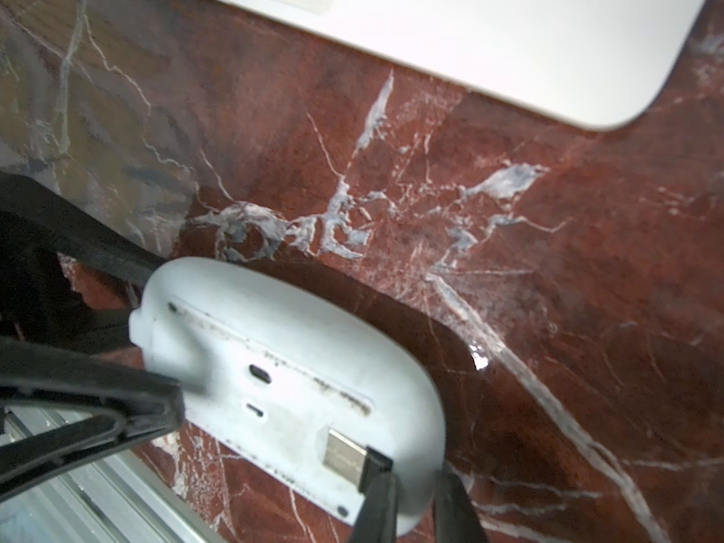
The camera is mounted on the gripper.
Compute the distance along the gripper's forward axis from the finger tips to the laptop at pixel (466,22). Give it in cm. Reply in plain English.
Projected onto the approach axis, the distance from the fingertips to the laptop at pixel (466,22) comes to 4.2 cm.

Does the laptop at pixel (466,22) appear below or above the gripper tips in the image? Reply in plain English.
The laptop at pixel (466,22) appears above the gripper tips in the image.

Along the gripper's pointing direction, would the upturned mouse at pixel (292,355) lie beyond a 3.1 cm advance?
No

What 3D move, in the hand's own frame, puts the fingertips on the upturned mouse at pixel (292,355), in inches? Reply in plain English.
In the end effector's own frame, reaching the upturned mouse at pixel (292,355) takes a move of 1.3 in to the left, 1.0 in up and 0.8 in forward.

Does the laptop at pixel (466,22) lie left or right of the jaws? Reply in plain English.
Measured against the claw, the laptop at pixel (466,22) lies right.

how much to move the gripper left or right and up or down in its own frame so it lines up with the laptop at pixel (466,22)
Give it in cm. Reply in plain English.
To center the laptop at pixel (466,22) on the tool axis, the gripper moves 1.1 cm to the right and 9.8 cm up.

